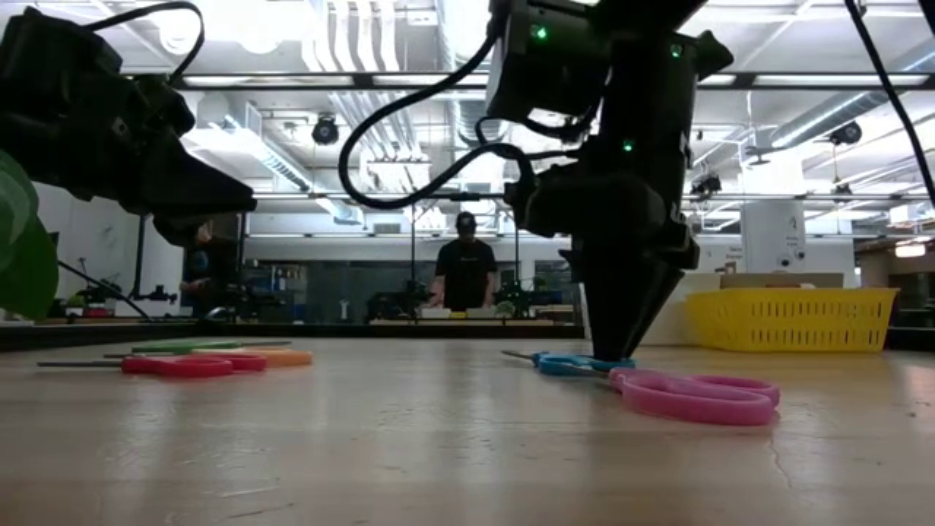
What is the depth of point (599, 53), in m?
0.27
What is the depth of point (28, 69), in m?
0.38
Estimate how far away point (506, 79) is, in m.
0.28
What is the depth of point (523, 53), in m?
0.27
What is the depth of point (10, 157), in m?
0.37
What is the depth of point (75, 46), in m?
0.39
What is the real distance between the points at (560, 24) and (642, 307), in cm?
16.8
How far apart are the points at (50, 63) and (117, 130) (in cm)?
11.0
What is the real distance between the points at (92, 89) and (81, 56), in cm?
11.5
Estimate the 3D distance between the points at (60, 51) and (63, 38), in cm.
1.1
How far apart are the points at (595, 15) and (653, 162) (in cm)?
9.9
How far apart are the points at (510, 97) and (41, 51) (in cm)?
38.2
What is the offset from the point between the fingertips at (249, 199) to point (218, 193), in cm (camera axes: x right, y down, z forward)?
-1.5, -0.2, -2.1
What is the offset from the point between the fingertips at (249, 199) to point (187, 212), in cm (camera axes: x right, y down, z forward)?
-5.4, 1.1, 0.1
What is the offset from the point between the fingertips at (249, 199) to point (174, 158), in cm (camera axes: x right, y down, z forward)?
-4.8, -3.0, -2.6
